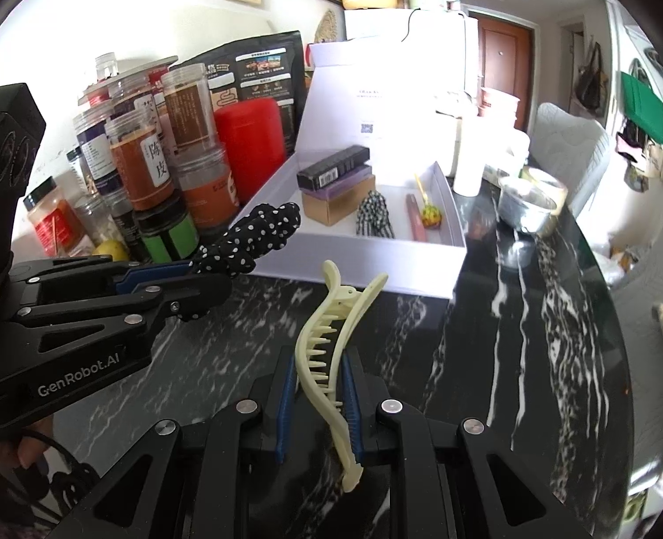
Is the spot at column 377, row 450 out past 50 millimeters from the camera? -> yes
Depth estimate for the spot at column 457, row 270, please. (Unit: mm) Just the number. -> 222
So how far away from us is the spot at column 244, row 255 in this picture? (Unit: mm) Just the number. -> 144
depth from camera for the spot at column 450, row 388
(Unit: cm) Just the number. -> 18
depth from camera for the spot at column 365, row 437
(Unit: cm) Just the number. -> 7
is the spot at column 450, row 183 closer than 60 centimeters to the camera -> yes
